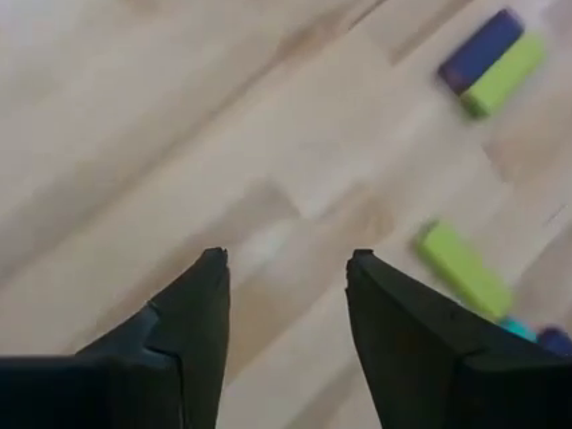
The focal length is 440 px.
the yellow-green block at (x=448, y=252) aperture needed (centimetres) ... 2.9
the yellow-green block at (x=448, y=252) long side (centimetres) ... 8.2
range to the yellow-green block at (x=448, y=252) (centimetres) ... 30.0
